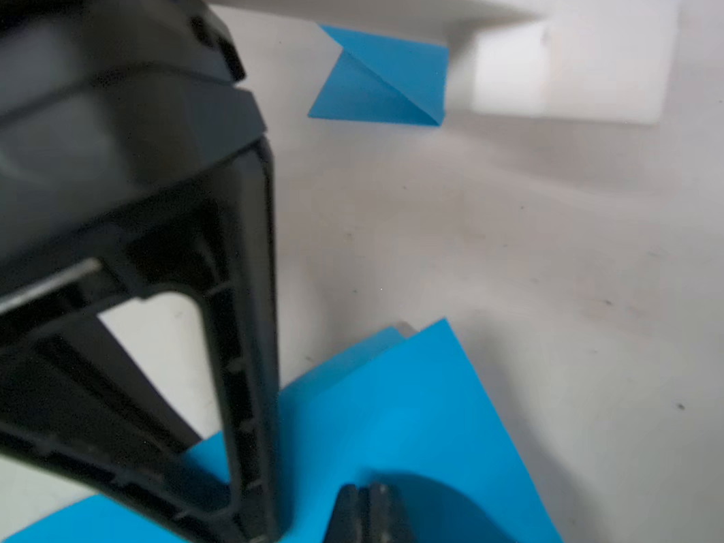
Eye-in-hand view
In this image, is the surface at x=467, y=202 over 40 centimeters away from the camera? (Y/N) N
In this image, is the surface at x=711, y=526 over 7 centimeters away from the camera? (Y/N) Y
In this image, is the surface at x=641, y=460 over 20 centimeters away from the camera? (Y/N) N
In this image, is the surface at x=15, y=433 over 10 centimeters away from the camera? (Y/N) N
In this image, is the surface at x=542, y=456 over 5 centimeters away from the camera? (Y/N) Y
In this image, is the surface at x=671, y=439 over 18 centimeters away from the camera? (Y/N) N
